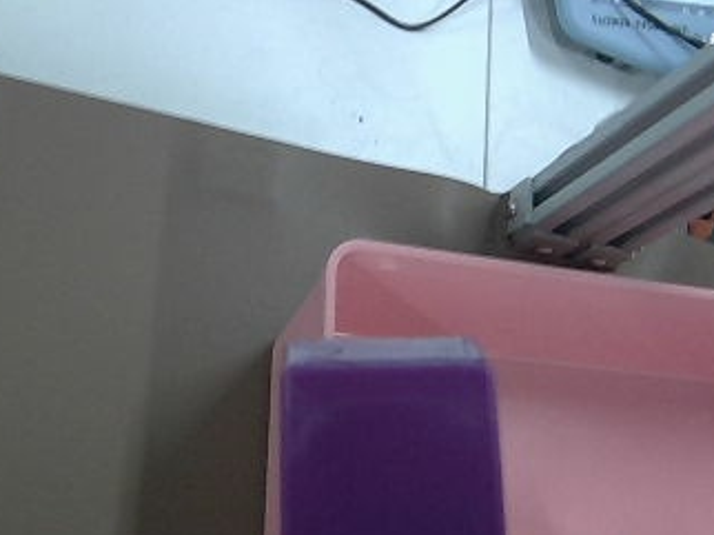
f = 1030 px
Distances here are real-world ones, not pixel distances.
the spot at [331, 229] distance from the spot at [464, 496]:
37 cm.
the spot at [213, 507] camera range:
45 cm.
camera range to the spot at [675, 254]:
57 cm.
the spot at [539, 460] observed depth:
50 cm.
real distance the spot at [451, 129] to the spot at [675, 254]:
18 cm.
